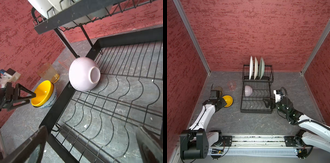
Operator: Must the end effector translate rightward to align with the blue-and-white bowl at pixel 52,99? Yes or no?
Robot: no
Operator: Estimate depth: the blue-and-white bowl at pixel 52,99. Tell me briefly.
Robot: Roughly 37.6 centimeters from the viewpoint.
